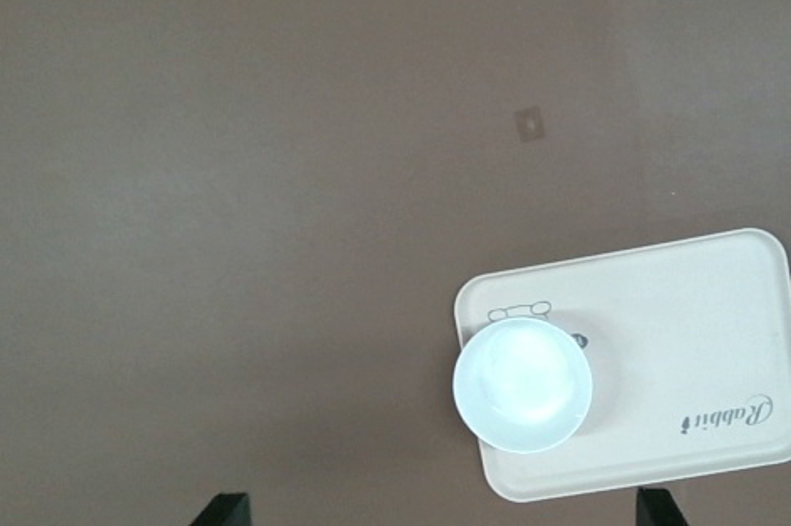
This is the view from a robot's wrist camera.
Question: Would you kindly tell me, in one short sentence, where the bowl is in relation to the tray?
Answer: The bowl is on the left end of the tray.

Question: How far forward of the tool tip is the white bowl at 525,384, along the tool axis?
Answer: Close to 42.8 centimetres.

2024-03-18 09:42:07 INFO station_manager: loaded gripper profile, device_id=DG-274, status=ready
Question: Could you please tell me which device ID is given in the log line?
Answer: DG-274

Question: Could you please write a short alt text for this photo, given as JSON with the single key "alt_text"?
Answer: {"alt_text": "A white bowl on a pale rectangular tray with the word Rabbit on it, on a brown surface, seen from above."}

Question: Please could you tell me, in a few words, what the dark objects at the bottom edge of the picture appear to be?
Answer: The tips of the gripper's fingers

